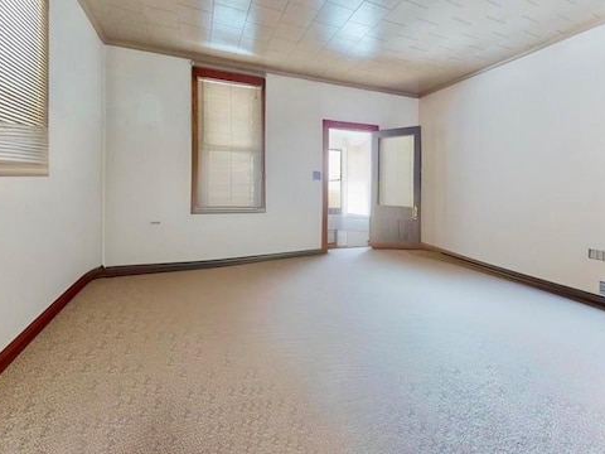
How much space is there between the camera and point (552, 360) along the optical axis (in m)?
2.02

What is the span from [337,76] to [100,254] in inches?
153

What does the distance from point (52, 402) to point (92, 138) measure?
115 inches

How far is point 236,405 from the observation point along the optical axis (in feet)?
5.42

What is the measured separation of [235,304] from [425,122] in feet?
14.7

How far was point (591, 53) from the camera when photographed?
10.3 feet

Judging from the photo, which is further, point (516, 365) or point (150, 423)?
point (516, 365)

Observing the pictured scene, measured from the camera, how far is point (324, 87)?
17.8 ft

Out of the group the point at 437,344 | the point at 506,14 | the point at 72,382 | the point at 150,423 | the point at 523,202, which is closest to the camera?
the point at 150,423

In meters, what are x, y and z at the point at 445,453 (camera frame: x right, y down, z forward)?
(0.54, 0.85, 1.32)

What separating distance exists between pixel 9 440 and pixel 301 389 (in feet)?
3.82

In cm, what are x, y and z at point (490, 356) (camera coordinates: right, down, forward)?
(113, 77, 208)

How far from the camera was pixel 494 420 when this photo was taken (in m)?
1.50

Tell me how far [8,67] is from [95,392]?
1841 millimetres

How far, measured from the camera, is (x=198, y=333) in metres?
2.49

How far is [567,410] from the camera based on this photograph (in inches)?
61.0

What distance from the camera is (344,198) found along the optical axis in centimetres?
832

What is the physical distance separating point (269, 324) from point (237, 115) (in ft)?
10.6

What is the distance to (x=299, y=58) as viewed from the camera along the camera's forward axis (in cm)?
460

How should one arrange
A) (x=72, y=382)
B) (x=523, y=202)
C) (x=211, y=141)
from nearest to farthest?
(x=72, y=382)
(x=523, y=202)
(x=211, y=141)

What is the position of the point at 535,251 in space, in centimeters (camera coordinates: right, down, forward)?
(258, 27, 381)

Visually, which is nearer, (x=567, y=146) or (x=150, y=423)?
(x=150, y=423)
